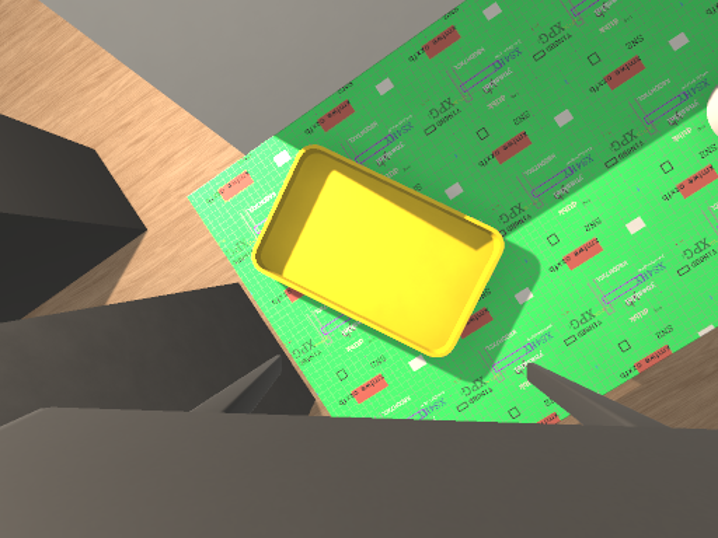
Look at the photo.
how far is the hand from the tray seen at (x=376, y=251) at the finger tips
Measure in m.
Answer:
0.326 m
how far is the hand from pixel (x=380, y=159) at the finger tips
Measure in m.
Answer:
0.369 m
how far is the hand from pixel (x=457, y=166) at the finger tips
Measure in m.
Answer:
0.375 m
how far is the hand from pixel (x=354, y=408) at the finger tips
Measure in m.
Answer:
0.362 m
